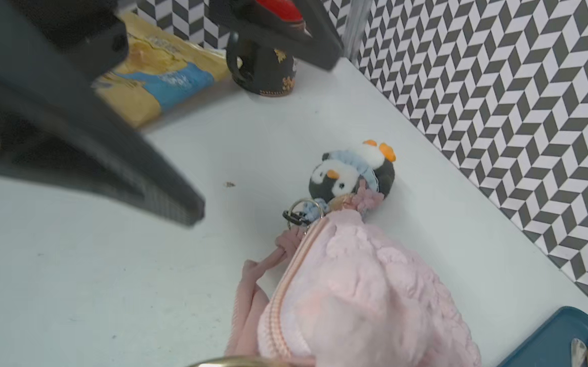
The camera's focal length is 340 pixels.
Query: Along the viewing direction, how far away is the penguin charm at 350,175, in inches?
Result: roughly 14.6 in
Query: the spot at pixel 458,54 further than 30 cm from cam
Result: yes
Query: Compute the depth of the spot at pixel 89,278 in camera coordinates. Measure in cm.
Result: roughly 29.4 cm
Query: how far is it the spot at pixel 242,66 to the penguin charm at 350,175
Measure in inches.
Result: roughly 9.2 in
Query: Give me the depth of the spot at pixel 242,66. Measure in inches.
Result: roughly 19.6 in
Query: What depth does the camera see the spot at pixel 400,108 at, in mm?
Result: roughly 643 mm
